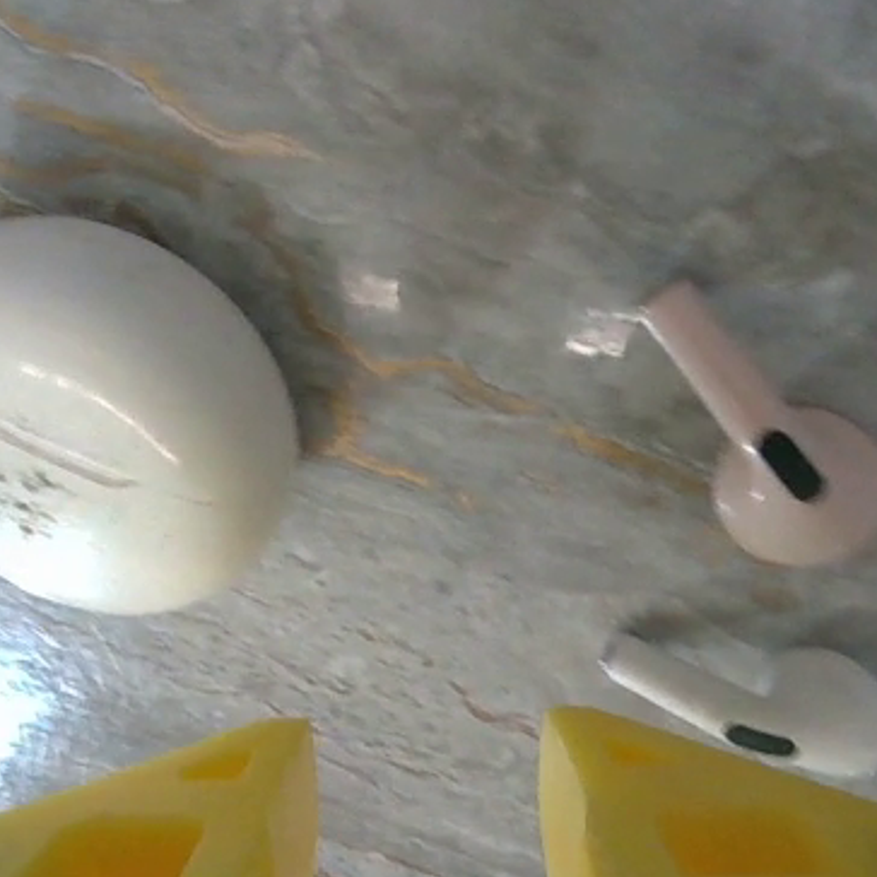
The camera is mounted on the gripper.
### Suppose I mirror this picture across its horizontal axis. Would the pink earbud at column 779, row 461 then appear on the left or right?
Right

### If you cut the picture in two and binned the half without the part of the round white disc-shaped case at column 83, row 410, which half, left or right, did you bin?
Right

